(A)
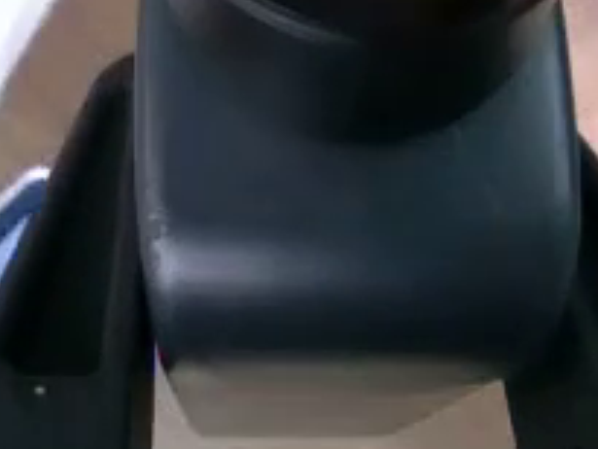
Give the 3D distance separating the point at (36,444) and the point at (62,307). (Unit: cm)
About 1.6 cm.
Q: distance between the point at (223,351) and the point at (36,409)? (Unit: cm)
About 1.6 cm.
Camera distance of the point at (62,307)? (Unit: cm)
About 9.0 cm.
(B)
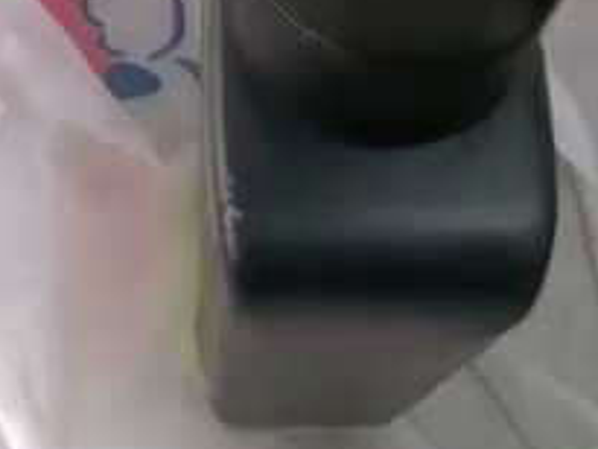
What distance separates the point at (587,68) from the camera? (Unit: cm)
About 20.0 cm.
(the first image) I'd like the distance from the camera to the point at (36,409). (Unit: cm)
About 8.0 cm.
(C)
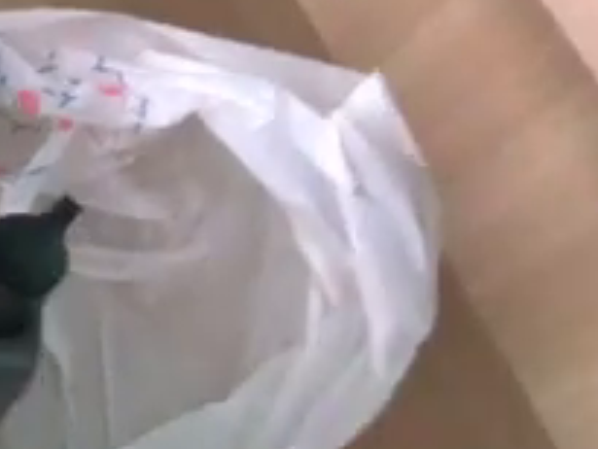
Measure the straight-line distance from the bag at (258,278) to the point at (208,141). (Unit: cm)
About 7.3 cm.
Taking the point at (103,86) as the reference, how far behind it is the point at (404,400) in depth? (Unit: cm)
About 10.5 cm.
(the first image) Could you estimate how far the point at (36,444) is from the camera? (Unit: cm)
About 7.7 cm.
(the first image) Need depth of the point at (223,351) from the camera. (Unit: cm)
About 8.5 cm.
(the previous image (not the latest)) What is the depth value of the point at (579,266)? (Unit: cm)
About 18.7 cm.
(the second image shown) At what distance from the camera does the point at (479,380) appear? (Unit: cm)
About 17.5 cm.
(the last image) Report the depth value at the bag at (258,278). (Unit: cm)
About 48.7 cm.
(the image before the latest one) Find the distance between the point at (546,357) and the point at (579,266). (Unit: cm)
About 2.0 cm.
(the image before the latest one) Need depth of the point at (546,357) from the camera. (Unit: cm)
About 17.8 cm.
